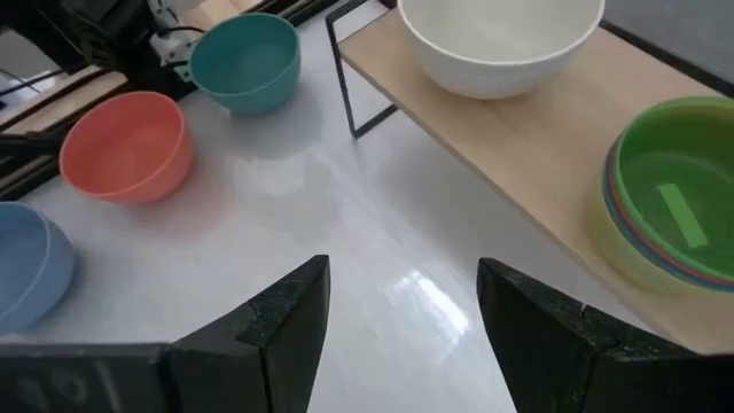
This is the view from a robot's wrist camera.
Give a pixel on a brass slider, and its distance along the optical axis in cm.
Brass slider not found.
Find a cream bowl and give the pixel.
499,40
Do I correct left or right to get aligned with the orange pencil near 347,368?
No orange pencil in this image.
